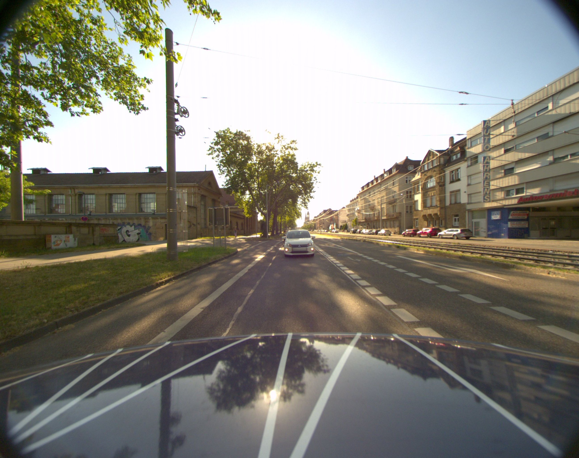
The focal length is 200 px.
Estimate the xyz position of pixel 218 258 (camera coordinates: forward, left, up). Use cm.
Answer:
(1049, 374, -139)

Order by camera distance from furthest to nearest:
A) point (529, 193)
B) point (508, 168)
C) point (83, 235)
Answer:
point (508, 168)
point (529, 193)
point (83, 235)

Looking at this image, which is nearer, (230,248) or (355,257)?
(355,257)

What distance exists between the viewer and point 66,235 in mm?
12763

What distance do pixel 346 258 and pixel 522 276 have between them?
615 cm

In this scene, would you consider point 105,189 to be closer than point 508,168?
No

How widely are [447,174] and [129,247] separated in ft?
147

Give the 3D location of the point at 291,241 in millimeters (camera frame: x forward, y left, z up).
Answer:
(11273, -65, -563)

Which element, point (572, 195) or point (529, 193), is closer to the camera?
point (572, 195)

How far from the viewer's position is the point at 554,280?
5444 millimetres

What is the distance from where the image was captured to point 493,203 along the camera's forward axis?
2685cm

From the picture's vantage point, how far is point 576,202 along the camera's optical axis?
2043cm

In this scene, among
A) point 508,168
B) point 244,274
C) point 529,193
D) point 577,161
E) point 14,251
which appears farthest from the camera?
point 508,168

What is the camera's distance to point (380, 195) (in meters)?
59.8

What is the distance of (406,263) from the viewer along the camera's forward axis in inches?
352

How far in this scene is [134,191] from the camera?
97.6 feet

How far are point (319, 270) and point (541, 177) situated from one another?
97.3 ft

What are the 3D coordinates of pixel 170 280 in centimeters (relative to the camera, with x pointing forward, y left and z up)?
(642, 380, -156)

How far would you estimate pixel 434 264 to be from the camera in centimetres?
846

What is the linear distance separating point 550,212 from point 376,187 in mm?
42473

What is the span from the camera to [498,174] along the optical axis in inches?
1035

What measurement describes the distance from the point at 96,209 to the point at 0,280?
41.9m

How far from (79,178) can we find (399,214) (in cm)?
6405
